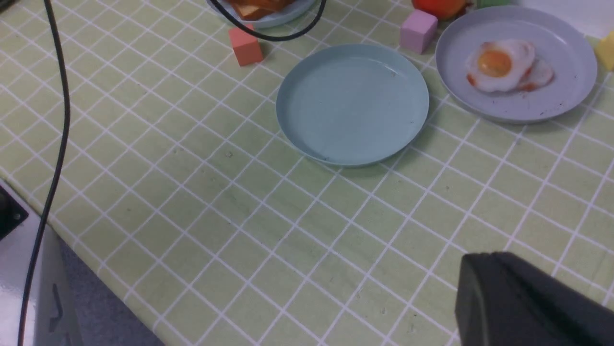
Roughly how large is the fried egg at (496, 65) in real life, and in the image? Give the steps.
True size ≈ 7.7 cm
Endpoints: (466, 66), (532, 64)
Size in the image = √((532 − 466)² + (66 − 64)²) = 66 px
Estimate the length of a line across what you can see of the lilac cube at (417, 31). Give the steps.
True size ≈ 4.2 cm
Endpoints: (402, 25), (432, 37)
Size in the image = √((432 − 402)² + (37 − 25)²) = 32 px
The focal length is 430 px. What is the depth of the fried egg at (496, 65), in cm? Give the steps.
Distance = focal length × true size ÷ size in the image = 430 × 7.7 ÷ 66 = 50.2 cm
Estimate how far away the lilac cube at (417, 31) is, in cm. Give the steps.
Distance = focal length × true size ÷ size in the image = 430 × 4.2 ÷ 32 = 56.4 cm
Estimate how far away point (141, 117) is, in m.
0.582
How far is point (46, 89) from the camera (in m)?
0.630
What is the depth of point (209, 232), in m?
0.488
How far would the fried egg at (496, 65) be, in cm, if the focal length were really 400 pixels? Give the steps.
Distance = focal length × true size ÷ size in the image = 400 × 7.7 ÷ 66 = 46.7 cm
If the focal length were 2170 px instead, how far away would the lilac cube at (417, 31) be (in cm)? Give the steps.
Distance = focal length × true size ÷ size in the image = 2170 × 4.2 ÷ 32 = 284.8 cm
